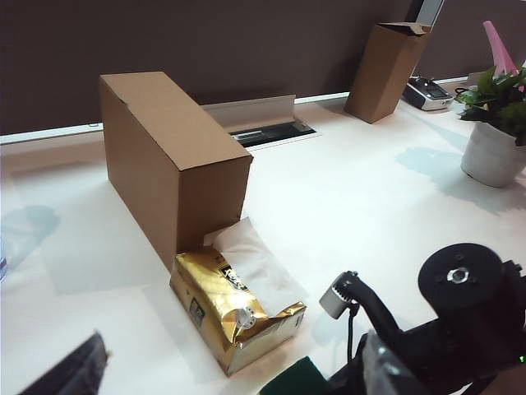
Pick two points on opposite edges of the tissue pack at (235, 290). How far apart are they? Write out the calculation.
Actual size ~ 13.6 cm
Edge pixels: (208, 247), (271, 349)
Size in the image = sqrt((271 - 208)**2 + (349 - 247)**2) = 120 px
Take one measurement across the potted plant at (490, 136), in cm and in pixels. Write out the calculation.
Actual size ~ 26.3 cm
Edge pixels: (490, 69), (490, 185)
Size in the image = 185 - 69 = 116 px
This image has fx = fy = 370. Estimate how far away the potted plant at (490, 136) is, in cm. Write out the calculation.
Depth = focal length * actual size / size in the image = 370 * 26.3 / 116 = 83.9 cm
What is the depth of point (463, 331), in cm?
28.2
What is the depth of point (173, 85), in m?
0.52
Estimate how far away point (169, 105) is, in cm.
47.3
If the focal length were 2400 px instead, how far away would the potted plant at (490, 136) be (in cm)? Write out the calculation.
Depth = focal length * actual size / size in the image = 2400 * 26.3 / 116 = 544.1 cm
